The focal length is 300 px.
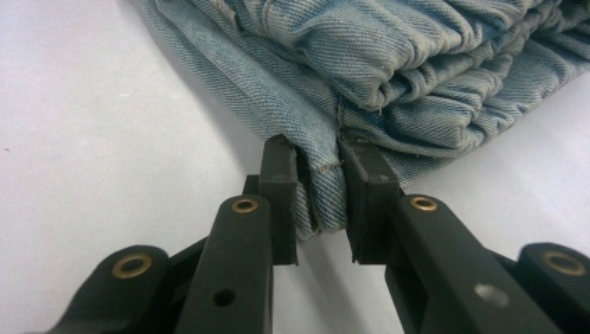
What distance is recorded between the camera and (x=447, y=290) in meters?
0.05

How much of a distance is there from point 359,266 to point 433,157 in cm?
4.6

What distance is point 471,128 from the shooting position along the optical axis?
0.10 metres

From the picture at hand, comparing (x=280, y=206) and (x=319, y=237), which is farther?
(x=319, y=237)

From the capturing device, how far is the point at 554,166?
0.13 meters

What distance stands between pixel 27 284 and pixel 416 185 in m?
0.14

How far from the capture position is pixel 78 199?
0.10 metres

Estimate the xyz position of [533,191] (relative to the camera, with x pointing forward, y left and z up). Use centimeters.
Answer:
(12.7, -10.1, -1.0)

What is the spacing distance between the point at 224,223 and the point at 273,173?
18 mm

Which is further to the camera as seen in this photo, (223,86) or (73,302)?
(223,86)

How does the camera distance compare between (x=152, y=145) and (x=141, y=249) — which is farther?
(x=152, y=145)

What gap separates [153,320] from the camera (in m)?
0.05

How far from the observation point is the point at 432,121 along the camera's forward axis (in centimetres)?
9.7

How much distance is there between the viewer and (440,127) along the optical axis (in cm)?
9.6

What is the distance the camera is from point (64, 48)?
133mm

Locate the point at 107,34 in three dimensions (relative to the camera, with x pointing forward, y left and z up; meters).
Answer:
(0.139, 0.087, 0.062)

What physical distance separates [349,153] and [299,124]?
0.02 metres
